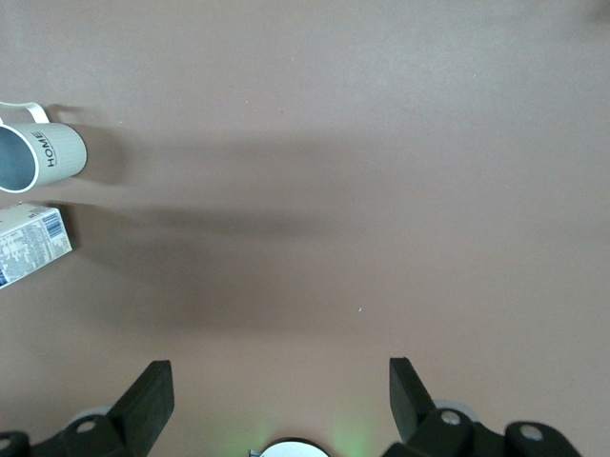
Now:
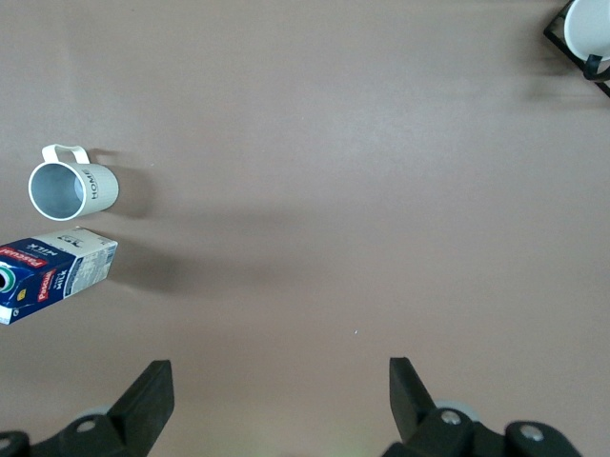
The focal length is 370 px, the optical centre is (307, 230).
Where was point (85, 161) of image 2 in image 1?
[43, 120]
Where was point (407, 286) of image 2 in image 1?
[420, 260]
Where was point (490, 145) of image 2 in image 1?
[534, 86]
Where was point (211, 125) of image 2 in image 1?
[183, 71]
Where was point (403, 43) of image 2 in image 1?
out of view
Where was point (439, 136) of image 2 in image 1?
[467, 77]
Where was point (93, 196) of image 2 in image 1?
[50, 163]
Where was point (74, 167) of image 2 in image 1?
[23, 129]
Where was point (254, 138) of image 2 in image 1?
[235, 86]
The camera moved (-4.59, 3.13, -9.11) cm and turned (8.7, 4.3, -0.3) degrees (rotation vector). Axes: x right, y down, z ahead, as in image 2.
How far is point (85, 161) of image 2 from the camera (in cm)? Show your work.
In image 1: (43, 120)
Lens distortion: small
Corrected for the turn = (43, 120) rotated by (-8.7, -4.3, 0.3) degrees = (9, 173)
Parallax in x = 9 - 85 = -76 px
Pixels from centre = 9 - 307 = -298 px
Depth = (focal length * move right - pixels from centre * move ahead) / parallax = (370 * (-4.59) - (-298) * (-9.11)) / (-76) = (-1698.3 - 2714.78) / (-76) = -4413.08 / (-76) = 58.1 cm
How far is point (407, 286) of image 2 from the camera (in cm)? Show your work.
In image 1: (420, 260)
Lens distortion: small
Corrected for the turn = (420, 260) rotated by (-8.7, -4.3, 0.3) degrees = (392, 317)
Parallax in y = 317 - 286 = 31 px
Pixels from centre = 317 - 230 = 87 px
Depth = (focal length * move down - pixels from centre * move ahead) / parallax = (370 * 3.13 - 87 * (-9.11)) / 31 = (1158.1 - (-792.57)) / 31 = 1950.67 / 31 = 62.9 cm
